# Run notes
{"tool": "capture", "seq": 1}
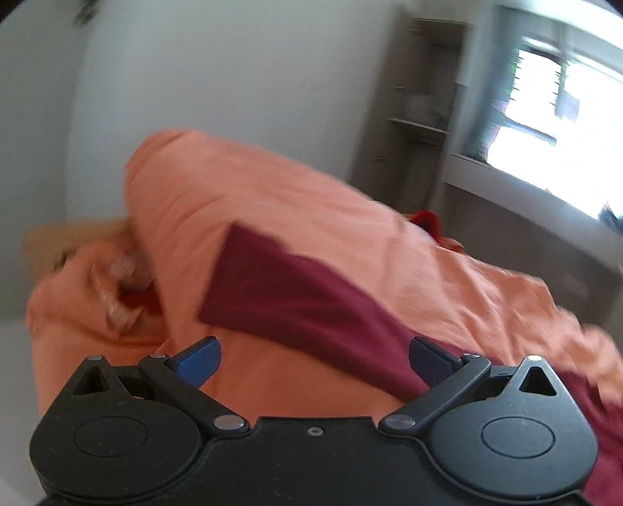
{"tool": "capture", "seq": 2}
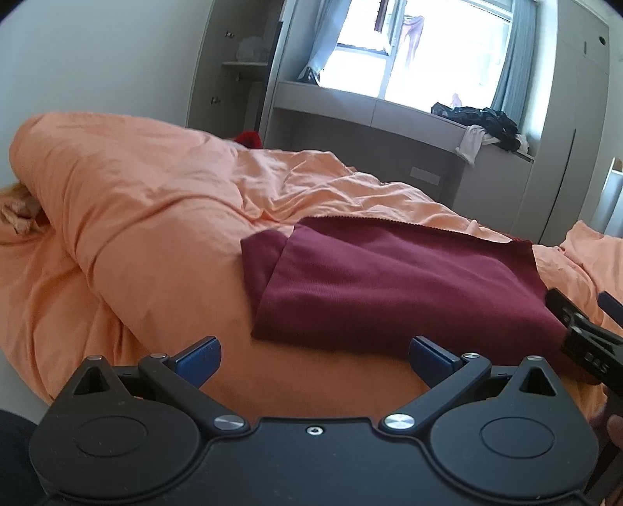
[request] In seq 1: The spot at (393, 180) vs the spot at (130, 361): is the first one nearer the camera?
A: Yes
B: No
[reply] B: No
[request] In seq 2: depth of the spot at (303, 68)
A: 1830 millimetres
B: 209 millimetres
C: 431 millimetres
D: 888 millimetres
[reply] A: 1830 millimetres
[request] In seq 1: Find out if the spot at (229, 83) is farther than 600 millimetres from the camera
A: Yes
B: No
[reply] A: Yes
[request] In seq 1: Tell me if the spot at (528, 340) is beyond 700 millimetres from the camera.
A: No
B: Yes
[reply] A: No
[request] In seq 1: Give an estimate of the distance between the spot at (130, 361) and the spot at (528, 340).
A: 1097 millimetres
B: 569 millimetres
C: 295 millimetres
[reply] B: 569 millimetres
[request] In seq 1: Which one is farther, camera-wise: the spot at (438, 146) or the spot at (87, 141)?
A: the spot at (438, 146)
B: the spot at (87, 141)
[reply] A: the spot at (438, 146)
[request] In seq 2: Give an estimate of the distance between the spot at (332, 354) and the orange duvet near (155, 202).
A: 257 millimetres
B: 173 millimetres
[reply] A: 257 millimetres
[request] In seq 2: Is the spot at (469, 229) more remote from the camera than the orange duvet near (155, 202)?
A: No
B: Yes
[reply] B: Yes
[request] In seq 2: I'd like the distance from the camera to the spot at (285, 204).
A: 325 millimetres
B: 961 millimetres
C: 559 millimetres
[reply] C: 559 millimetres
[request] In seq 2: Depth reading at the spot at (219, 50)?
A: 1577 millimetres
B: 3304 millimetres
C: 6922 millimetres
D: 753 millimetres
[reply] A: 1577 millimetres
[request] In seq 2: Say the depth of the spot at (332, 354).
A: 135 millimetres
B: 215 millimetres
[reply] B: 215 millimetres
